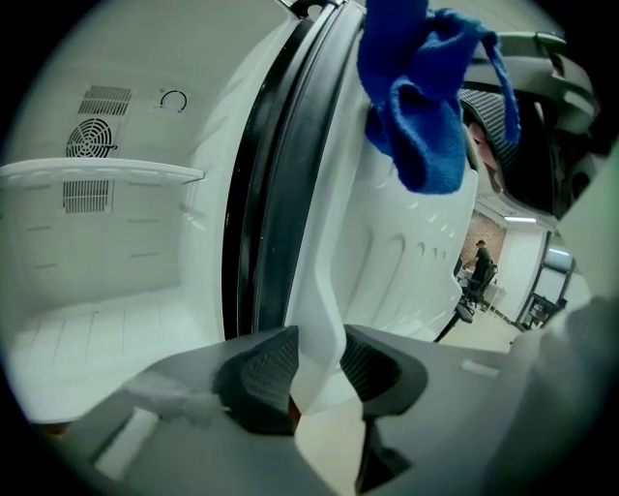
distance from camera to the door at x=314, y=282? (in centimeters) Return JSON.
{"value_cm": 9}
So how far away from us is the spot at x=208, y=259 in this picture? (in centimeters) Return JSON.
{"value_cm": 11}
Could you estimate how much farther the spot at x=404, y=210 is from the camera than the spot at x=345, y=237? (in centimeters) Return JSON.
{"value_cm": 2}
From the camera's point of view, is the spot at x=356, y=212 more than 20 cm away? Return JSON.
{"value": false}
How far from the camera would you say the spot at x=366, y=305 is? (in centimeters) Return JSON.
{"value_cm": 16}
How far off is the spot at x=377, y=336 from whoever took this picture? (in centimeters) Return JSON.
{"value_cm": 8}
